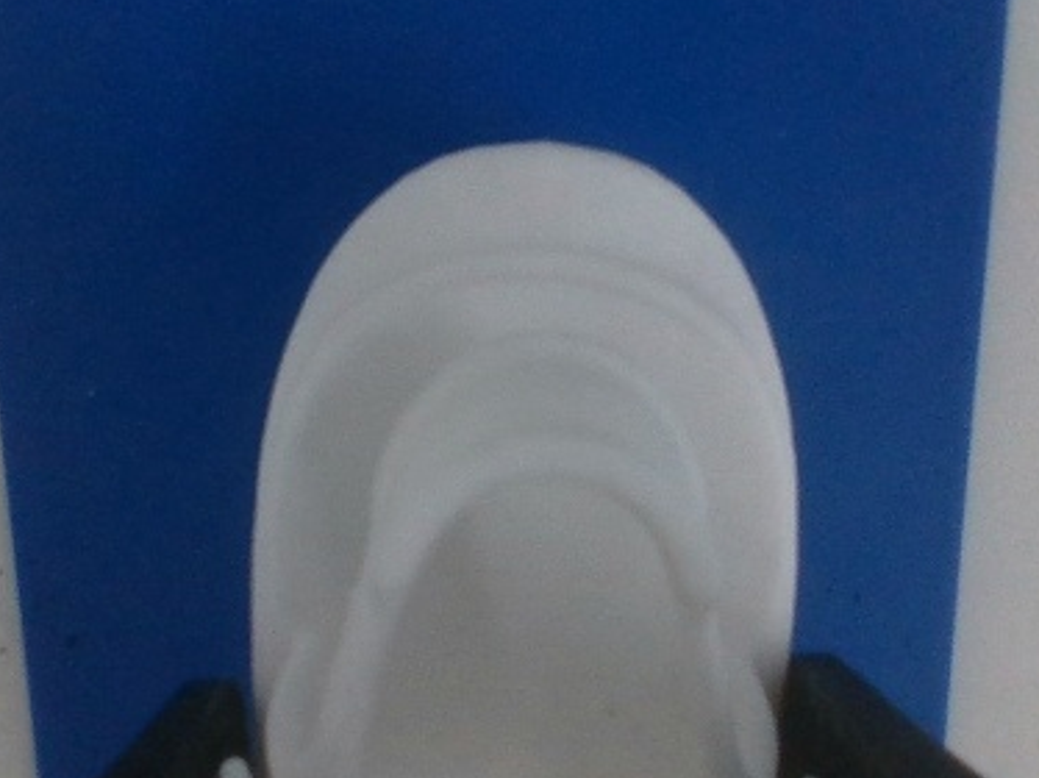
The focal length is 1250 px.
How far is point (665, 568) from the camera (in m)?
0.116
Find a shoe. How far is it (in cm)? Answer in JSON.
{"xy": [526, 523], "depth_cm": 11.3}
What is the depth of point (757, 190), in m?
0.137
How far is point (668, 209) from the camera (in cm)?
13.3
